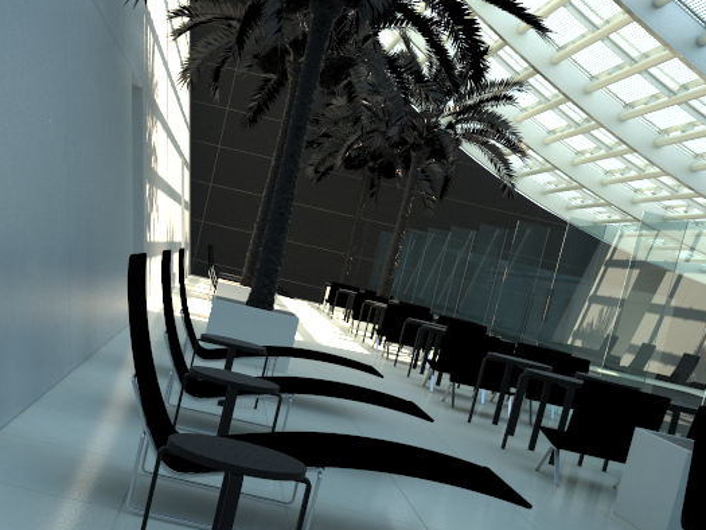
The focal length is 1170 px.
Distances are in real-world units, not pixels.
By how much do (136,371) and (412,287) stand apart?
25.5 meters

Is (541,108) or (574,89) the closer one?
(574,89)

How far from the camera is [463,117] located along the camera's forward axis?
1079 inches

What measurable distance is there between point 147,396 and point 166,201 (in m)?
18.5

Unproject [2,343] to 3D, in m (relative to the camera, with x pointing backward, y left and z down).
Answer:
(-6.42, 1.97, 0.44)

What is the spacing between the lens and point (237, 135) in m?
38.2

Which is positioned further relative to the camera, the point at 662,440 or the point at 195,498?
the point at 662,440

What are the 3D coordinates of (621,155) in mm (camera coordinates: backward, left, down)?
(-28834, -6246, -2505)

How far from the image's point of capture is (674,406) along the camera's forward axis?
35.5 ft

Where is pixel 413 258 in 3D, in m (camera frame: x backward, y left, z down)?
(-30.52, -1.51, -0.12)

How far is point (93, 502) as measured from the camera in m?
5.23

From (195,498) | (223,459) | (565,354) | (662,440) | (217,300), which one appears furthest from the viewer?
(565,354)

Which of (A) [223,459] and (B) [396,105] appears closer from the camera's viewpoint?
(A) [223,459]

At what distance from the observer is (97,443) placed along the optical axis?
663cm

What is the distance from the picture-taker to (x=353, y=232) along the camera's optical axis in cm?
3546

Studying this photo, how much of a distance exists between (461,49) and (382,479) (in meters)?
8.49

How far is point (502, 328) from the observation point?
19.2 meters

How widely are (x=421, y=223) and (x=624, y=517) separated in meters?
30.5

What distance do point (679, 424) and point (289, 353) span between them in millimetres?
4325

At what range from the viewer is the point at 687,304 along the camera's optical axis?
12996 millimetres

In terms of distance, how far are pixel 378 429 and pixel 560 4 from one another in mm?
14760

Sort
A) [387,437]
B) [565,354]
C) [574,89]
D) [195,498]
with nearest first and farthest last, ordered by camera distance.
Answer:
[195,498]
[387,437]
[565,354]
[574,89]

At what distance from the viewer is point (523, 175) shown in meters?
37.8
